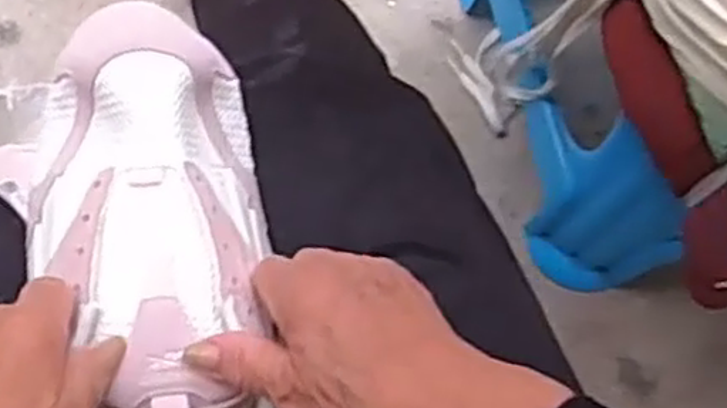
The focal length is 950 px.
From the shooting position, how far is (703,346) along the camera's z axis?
2.558 feet

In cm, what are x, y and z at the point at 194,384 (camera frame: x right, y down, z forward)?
(-7.1, 7.5, 39.9)

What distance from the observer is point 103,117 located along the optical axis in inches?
16.95

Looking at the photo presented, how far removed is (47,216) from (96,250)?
0.043 meters

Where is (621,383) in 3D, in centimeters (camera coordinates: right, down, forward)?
(20.2, 14.0, 77.2)

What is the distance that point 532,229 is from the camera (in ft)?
2.583

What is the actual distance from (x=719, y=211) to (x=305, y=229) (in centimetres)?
23.3

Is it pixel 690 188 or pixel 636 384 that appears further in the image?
pixel 636 384

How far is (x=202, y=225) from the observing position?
1.352 feet

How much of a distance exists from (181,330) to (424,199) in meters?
0.132

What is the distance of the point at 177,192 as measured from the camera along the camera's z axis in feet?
1.362

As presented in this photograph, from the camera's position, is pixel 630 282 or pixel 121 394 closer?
pixel 121 394

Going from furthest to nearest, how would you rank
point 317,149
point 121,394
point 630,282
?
point 630,282 → point 317,149 → point 121,394

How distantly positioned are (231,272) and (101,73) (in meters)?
0.110

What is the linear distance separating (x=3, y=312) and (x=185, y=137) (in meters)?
0.118

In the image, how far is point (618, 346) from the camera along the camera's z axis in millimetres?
771

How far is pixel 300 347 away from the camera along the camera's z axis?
35.9cm

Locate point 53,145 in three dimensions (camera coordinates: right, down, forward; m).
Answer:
(-0.148, -0.028, 0.446)

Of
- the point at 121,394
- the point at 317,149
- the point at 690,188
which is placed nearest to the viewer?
the point at 121,394

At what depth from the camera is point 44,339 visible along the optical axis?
13.67 inches

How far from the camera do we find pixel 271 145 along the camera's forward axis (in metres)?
0.478

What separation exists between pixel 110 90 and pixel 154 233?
0.236ft
